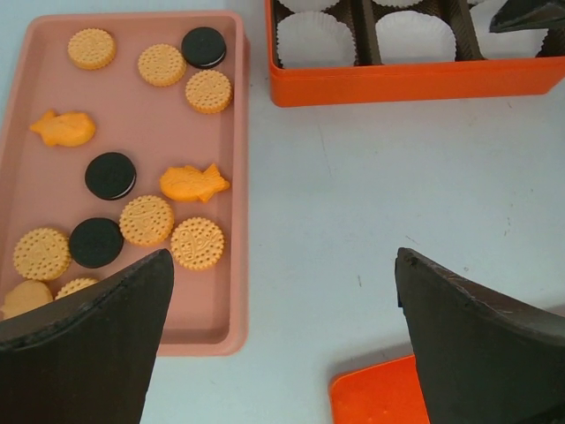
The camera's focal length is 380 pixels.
Q1. Estimate how far from the lens the surface at <100, 286> is. (in inches)
A1. roughly 4.2 in

Q2. Which is farther from the spot the photo was taken from, the surface at <428, 399> or the pink tray seen at <238, 132>?
A2. the pink tray seen at <238, 132>

Q3. Measure how far the orange box seen at <428, 81> and the pink tray seen at <238, 132> are from each other. (in inches)
A3. roughly 7.8 in

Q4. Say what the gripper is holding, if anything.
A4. The gripper is not holding anything; its jaws are open.

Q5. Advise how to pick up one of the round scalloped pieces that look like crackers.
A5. Grip it lightly by its opposite edges so that it doesn't crack or crumble.

Q6. Please tell me the depth of the orange box seen at <428, 81> as seen from the camera. (in inches)
A6. roughly 15.0 in

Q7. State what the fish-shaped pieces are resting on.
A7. The orange fish-shaped pieces are lying in the pink tray.

